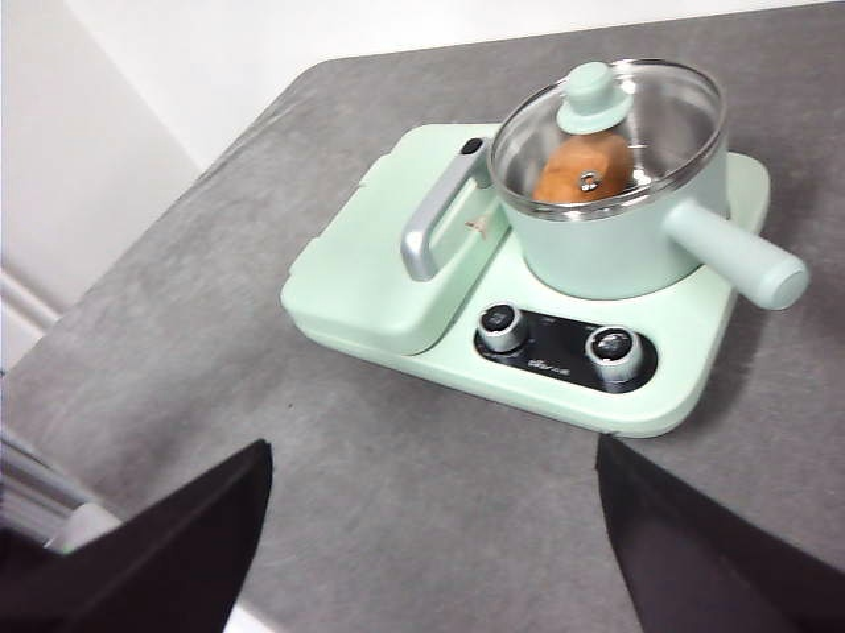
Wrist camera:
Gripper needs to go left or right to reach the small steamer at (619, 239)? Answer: Right
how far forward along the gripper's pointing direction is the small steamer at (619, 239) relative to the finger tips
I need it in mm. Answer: 264 millimetres
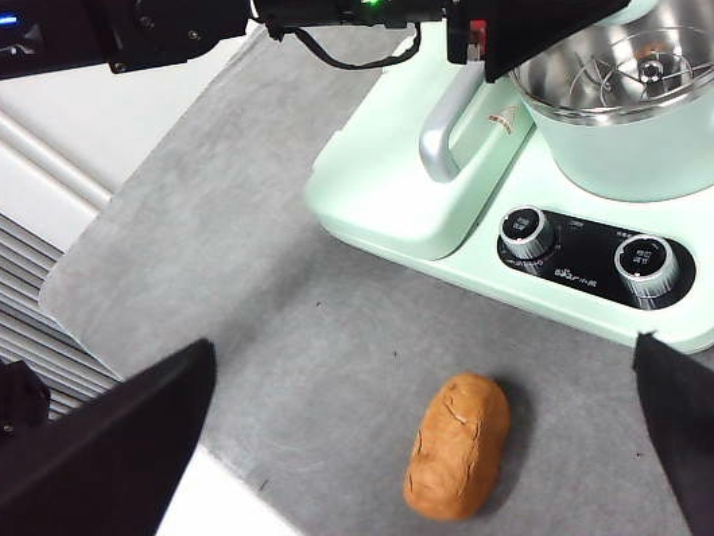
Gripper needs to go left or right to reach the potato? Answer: Right
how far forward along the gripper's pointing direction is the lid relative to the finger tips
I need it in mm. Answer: 259 millimetres
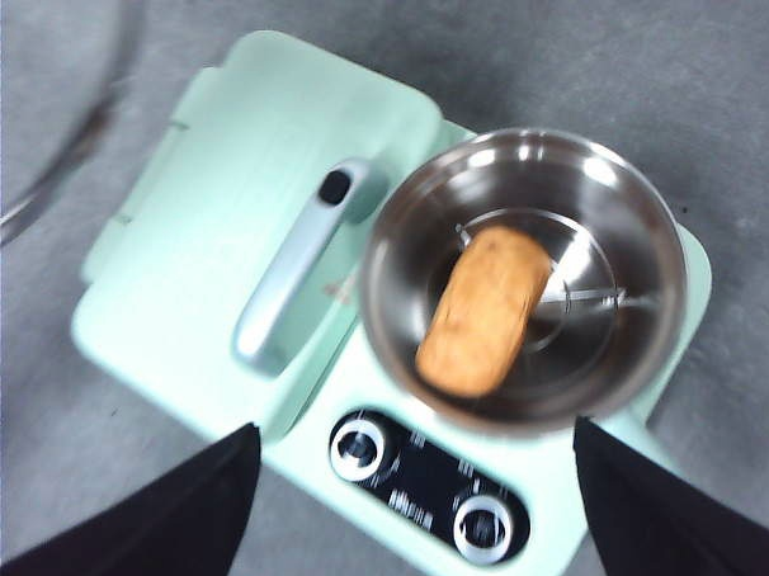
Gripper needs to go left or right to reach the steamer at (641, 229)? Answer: Right
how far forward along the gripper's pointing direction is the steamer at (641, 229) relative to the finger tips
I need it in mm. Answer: 148 millimetres
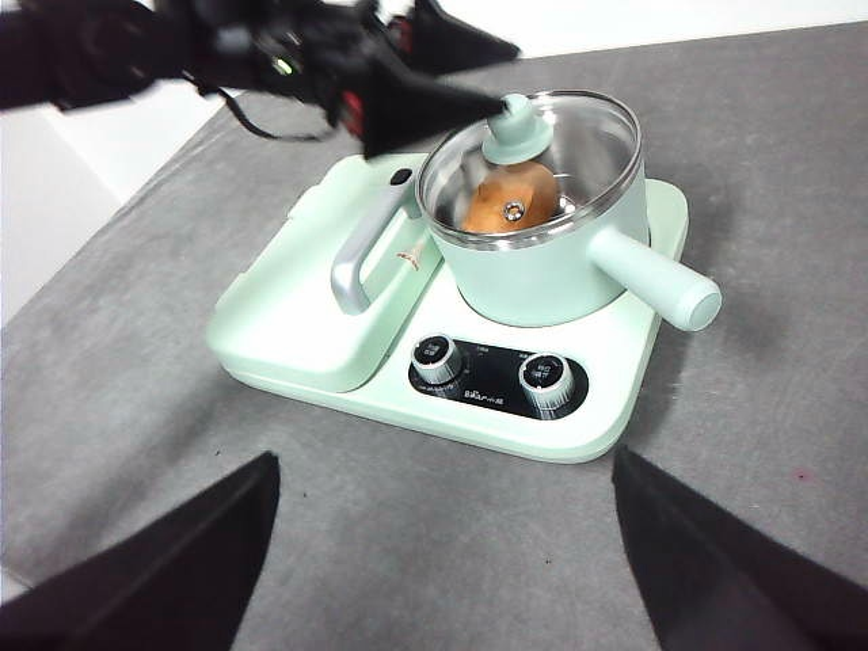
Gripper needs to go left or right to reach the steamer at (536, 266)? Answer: Right
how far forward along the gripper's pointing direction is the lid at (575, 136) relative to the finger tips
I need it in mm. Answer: 347 millimetres
